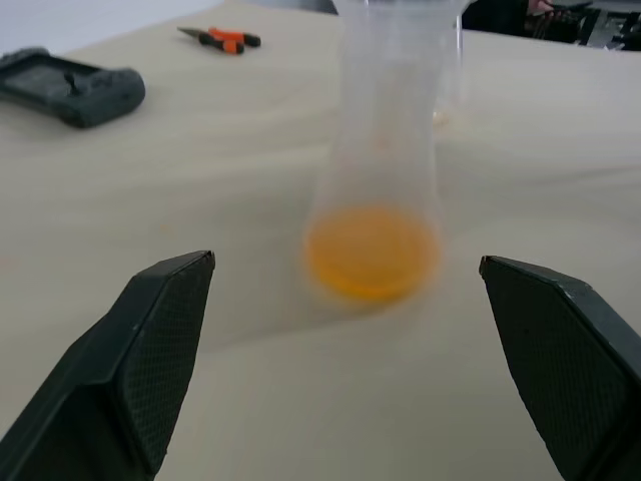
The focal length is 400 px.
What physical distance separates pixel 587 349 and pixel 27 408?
3.33 inches

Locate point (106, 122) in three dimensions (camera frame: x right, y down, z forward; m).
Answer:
(-0.219, -0.120, 0.400)

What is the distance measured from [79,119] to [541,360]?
0.440 meters

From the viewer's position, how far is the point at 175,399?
0.074m

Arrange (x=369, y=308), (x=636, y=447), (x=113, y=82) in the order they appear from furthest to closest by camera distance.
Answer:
(x=113, y=82)
(x=369, y=308)
(x=636, y=447)

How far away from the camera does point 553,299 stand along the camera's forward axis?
0.236 feet

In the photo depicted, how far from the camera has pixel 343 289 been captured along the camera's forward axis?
0.746 ft

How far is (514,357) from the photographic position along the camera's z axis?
0.086 m

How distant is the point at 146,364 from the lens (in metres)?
0.062

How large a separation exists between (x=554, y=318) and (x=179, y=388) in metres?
0.072

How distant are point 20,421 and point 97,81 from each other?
438mm

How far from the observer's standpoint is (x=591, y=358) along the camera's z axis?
63 mm

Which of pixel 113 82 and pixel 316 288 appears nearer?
pixel 316 288

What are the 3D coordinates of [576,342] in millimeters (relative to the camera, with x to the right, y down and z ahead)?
(43, 17, 66)

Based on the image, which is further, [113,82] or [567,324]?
[113,82]

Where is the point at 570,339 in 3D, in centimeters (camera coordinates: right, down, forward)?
(4.3, 1.7, 6.7)

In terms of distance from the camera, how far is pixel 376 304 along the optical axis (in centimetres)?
21.8

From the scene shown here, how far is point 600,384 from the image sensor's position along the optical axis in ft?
0.199

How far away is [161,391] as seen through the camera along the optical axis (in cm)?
6.8

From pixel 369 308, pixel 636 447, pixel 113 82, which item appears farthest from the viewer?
pixel 113 82

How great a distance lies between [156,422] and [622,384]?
73 mm

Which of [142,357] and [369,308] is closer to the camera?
[142,357]

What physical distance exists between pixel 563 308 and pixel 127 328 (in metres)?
0.074
